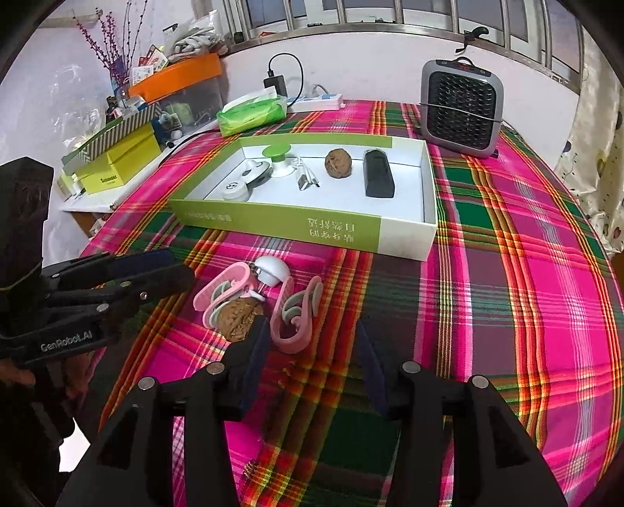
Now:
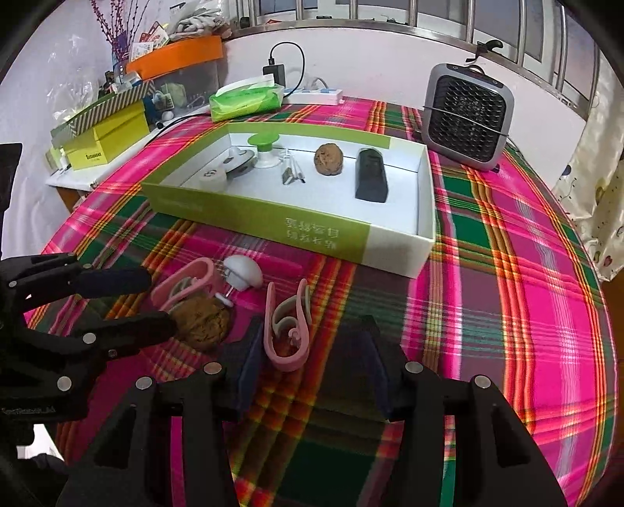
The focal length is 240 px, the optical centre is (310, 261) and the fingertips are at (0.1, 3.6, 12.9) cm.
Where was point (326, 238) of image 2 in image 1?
[344, 233]
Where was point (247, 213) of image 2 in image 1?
[271, 218]
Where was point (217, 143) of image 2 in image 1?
[232, 157]
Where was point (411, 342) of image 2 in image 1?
[427, 316]
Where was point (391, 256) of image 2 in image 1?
[402, 243]
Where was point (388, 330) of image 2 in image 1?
[405, 308]
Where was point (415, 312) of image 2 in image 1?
[428, 290]
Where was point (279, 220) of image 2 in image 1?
[300, 221]
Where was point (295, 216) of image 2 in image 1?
[315, 216]
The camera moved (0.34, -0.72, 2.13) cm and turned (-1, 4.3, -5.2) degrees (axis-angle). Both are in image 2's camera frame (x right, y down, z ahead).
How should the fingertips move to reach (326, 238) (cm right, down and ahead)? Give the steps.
In image 1: (344, 233)
Lens distortion: small
Corrected for the turn = (344, 233) rotated by (1, -4.3, 5.2) degrees = (328, 231)
Parallax in y = 231 − 238 = -7 px, too small to triangulate
Depth by eye ≈ 14.5 cm
Right of the camera = (x − centre x) × depth ÷ focal length = (326 − 310) × 14.5 ÷ 240 = 1.0 cm
Down from the camera = (y − centre y) × depth ÷ focal length = (238 − 261) × 14.5 ÷ 240 = -1.4 cm
Offset = (right, down, depth) − fingertips = (1.0, -1.4, 14.5) − (0.1, 3.6, 12.9) = (0.9, -5.0, 1.6) cm
Would closing now pinch that exact spot? no
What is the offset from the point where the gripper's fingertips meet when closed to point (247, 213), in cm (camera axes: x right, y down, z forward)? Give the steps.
In image 1: (271, 218)
Lens distortion: too large to triangulate
Depth by eye ≈ 15.3 cm
Right of the camera ≈ -4.2 cm
Down from the camera ≈ -3.2 cm
Offset = (right, down, depth) − fingertips = (-4.2, -3.2, 15.3) − (0.1, 3.6, 12.9) = (-4.3, -6.8, 2.4) cm
Would closing now pinch that exact spot? no
